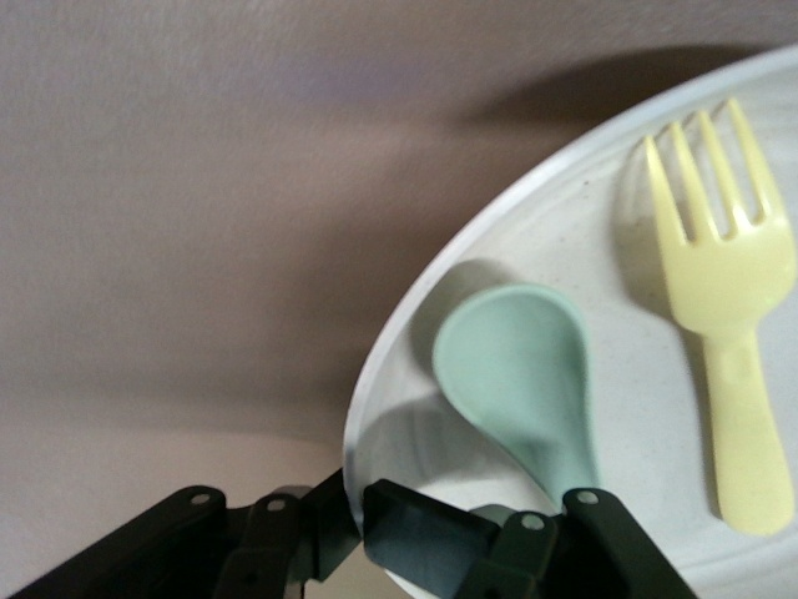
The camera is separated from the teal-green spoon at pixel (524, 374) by 14 centimetres.
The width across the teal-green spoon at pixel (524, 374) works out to 4 centimetres.
